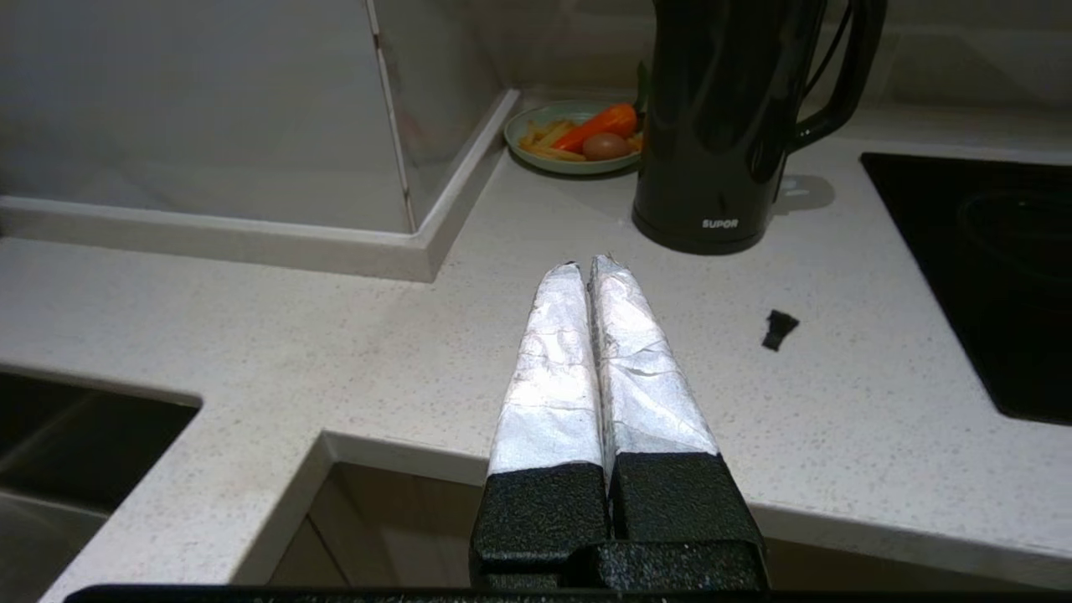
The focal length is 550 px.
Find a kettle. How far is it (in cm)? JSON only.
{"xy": [720, 126], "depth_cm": 46.2}
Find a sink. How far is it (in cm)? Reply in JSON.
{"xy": [66, 435], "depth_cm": 47.7}
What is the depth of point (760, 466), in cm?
36.4
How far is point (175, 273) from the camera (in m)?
0.526
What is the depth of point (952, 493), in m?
0.346
